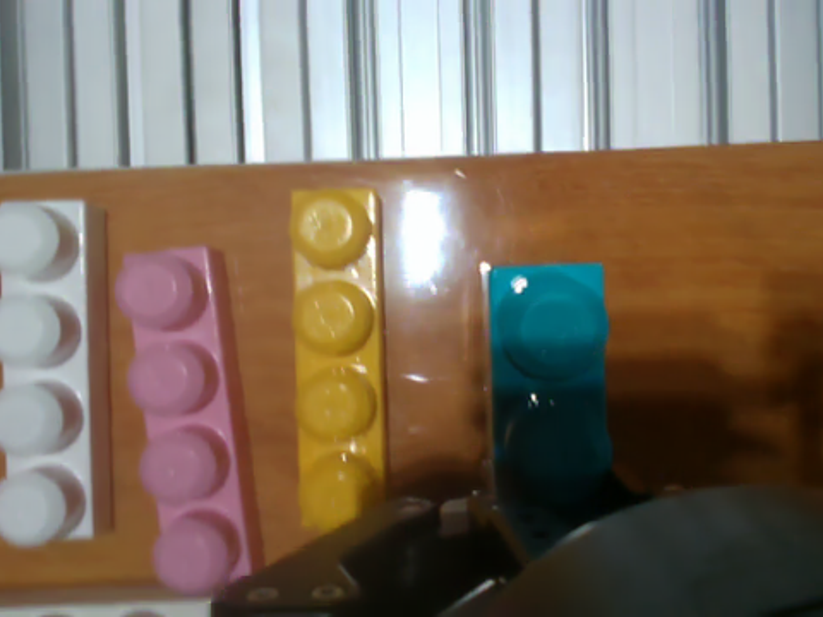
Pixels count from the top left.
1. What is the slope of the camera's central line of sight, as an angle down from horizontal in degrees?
88 deg
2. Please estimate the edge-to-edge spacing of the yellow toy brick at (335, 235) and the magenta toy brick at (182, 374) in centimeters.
2.1 cm
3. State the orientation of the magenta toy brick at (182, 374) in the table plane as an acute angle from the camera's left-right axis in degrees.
83 deg
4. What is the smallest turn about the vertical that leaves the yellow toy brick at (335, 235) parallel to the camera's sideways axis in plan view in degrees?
89 deg
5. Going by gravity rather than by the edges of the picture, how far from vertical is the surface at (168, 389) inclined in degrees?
88 deg
